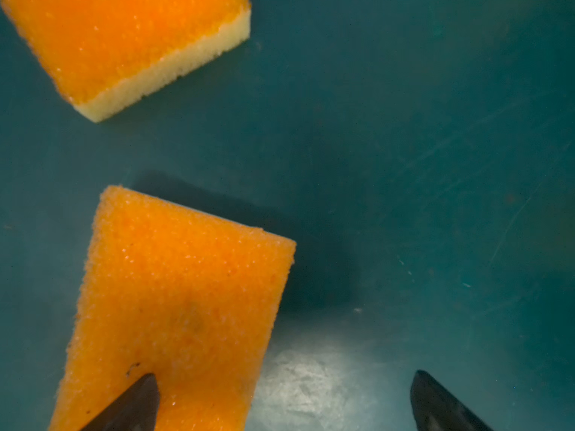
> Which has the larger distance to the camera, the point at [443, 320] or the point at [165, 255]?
It's the point at [443, 320].
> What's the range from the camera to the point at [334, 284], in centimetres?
Maybe 11.9 cm.
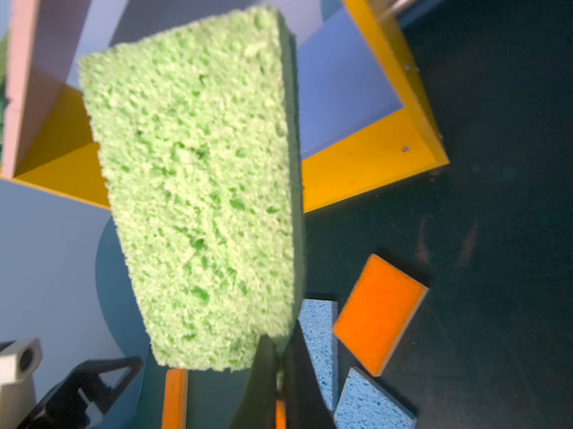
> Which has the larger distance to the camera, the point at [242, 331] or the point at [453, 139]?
It's the point at [453, 139].
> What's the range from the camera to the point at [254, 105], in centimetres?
Maybe 6.6 cm.
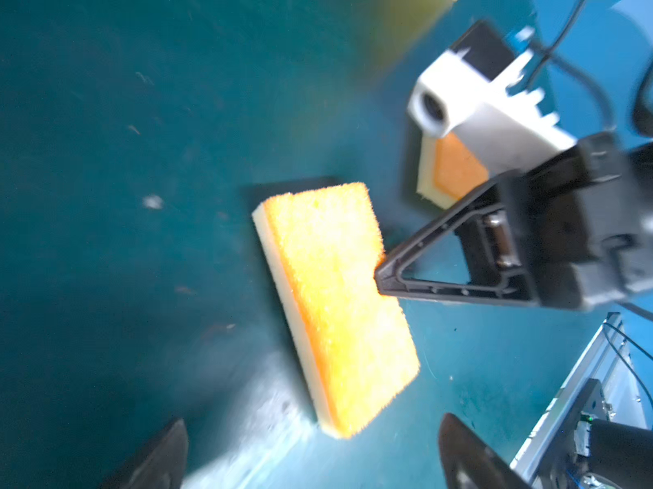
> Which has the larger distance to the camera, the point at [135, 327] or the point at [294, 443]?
It's the point at [294, 443].
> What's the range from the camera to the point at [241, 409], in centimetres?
Maybe 12.5 cm.
